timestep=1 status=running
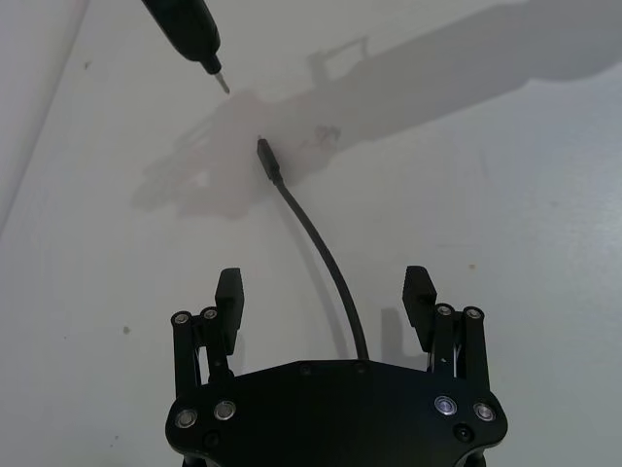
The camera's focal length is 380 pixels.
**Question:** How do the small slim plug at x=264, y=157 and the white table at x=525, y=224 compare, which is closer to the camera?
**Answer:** the white table

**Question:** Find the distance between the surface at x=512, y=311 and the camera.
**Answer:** 178 millimetres

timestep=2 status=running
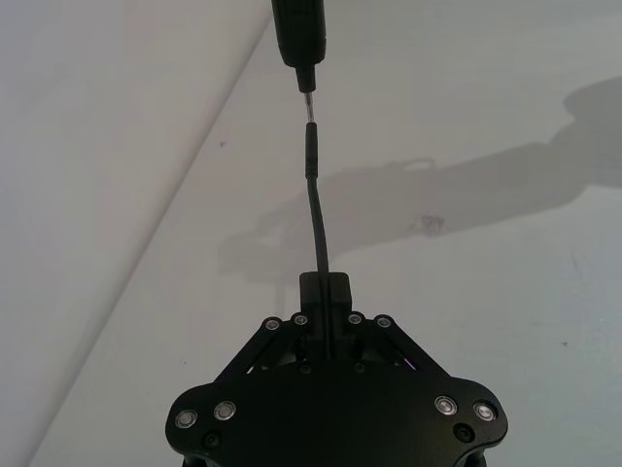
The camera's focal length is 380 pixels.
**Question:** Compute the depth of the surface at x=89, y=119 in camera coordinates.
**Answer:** 397 millimetres

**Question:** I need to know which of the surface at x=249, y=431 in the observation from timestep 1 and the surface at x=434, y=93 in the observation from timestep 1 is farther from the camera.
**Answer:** the surface at x=434, y=93 in the observation from timestep 1

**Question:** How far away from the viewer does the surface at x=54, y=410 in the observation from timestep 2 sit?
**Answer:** 348 millimetres

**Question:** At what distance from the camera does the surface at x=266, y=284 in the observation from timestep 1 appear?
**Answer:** 221 millimetres

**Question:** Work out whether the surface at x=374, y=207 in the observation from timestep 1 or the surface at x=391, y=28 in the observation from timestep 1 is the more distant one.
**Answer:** the surface at x=391, y=28 in the observation from timestep 1

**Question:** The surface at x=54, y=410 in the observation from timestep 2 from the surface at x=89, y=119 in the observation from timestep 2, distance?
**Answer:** 286 millimetres

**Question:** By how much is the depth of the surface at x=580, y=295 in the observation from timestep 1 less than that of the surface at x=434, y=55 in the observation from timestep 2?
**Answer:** 292 millimetres

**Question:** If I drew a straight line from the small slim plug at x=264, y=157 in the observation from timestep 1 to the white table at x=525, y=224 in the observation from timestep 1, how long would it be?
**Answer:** 158 millimetres

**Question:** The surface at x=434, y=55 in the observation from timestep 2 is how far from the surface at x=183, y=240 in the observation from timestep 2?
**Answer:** 369 millimetres

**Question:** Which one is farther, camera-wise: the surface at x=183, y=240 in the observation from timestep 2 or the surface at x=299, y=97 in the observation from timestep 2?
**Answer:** the surface at x=299, y=97 in the observation from timestep 2

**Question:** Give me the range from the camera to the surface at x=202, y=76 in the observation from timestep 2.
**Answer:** 530 millimetres

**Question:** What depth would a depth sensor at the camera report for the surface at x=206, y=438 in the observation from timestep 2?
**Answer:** 96 millimetres

